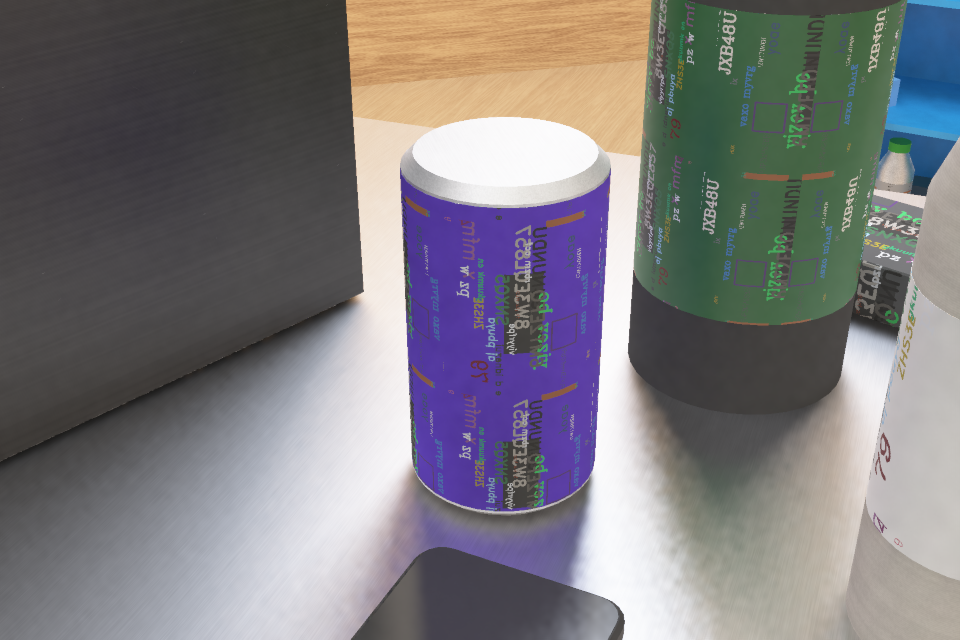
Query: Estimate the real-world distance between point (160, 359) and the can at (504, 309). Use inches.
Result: 6.8 inches
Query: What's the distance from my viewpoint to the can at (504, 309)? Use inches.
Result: 14.0 inches
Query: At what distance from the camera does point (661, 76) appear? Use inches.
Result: 16.4 inches
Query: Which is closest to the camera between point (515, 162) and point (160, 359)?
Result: point (515, 162)
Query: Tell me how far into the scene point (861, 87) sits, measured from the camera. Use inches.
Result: 15.5 inches
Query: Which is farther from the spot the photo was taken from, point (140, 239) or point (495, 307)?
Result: point (140, 239)
